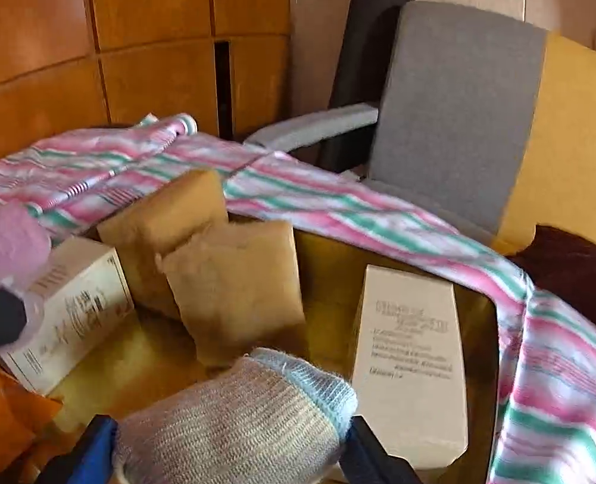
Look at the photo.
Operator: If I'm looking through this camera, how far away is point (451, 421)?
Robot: Relative to the camera, point (451, 421) sits at a depth of 11.6 cm.
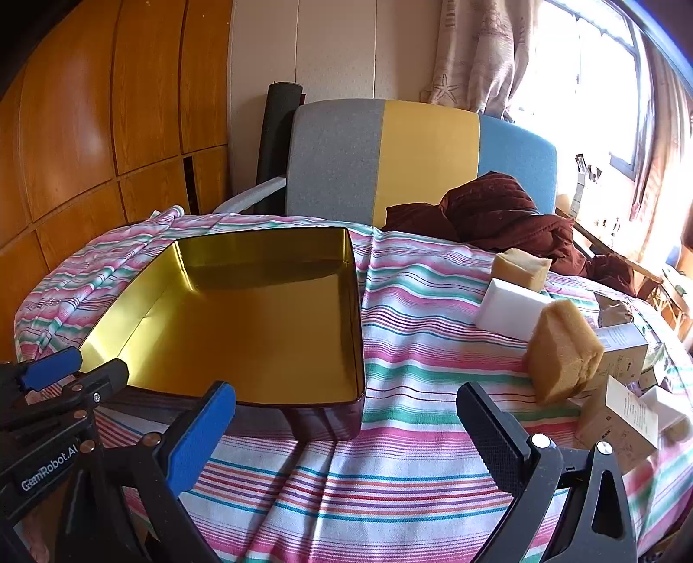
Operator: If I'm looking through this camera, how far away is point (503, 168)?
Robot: Relative to the camera, point (503, 168) sits at a depth of 78.4 cm.
